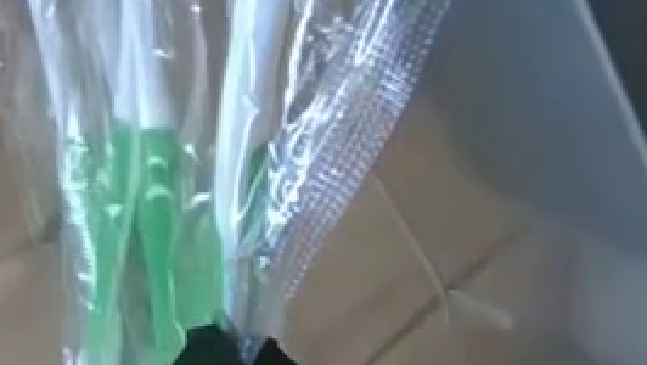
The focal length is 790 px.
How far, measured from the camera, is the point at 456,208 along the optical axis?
0.218 meters

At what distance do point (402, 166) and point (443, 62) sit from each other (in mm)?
27

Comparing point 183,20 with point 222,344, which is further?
point 183,20

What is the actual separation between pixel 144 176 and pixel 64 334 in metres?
0.056

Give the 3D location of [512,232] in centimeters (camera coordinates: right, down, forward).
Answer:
(4.9, 1.4, 22.7)

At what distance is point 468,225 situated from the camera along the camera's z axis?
221 millimetres

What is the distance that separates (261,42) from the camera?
0.128 m

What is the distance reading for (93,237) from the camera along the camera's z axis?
0.149 m

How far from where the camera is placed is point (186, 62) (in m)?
0.137

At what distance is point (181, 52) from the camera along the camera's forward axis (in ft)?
0.447

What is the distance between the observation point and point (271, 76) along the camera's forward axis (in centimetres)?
12.9

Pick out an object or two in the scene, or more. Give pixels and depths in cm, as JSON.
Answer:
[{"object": "green toothbrush", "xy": [100, 149], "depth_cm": 14.6}]

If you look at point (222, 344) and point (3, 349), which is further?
point (3, 349)

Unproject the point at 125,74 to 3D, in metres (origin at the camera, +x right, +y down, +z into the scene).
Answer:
(-0.035, -0.019, 0.137)

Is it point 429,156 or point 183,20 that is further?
point 429,156

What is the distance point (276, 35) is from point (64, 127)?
0.171ft

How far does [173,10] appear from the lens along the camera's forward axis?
5.24 inches

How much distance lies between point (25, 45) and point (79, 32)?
22mm
